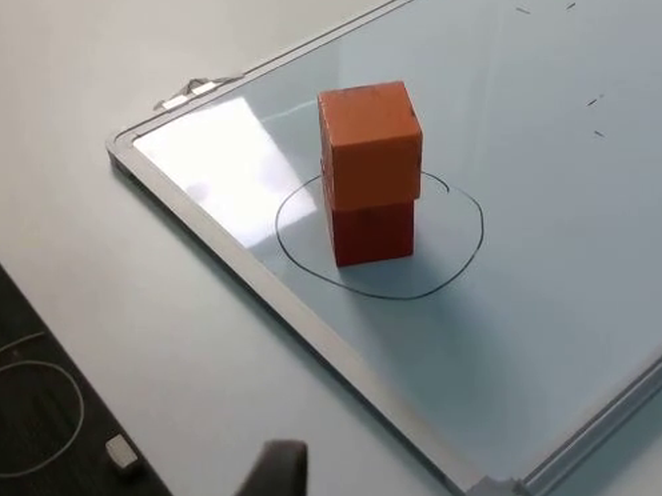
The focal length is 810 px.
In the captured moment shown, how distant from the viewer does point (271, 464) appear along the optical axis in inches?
4.14

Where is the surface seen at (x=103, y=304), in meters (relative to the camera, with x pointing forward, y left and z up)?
(0.512, 0.143, -0.036)

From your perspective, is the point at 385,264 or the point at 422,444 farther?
the point at 385,264

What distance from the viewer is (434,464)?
1.382 feet

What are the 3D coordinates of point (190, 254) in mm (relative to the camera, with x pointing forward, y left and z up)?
(540, 93, -4)

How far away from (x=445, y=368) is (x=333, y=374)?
0.212 feet

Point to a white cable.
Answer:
(78,410)

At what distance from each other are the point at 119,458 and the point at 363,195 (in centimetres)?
109.9

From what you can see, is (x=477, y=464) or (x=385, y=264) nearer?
(x=477, y=464)

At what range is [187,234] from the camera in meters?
0.55

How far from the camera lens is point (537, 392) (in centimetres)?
45.0

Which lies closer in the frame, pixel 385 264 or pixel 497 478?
pixel 497 478

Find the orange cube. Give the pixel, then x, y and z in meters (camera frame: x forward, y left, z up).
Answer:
(370, 139), at (0.441, -0.021, 0.059)

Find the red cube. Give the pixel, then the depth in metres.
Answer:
[370, 227], 0.492 metres

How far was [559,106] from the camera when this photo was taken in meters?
0.62

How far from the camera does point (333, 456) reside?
1.421 ft

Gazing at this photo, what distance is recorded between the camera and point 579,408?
442 mm

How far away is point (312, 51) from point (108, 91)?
0.17 metres

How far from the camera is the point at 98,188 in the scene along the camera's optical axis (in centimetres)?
58.7

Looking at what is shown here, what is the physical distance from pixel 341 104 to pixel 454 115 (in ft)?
0.59
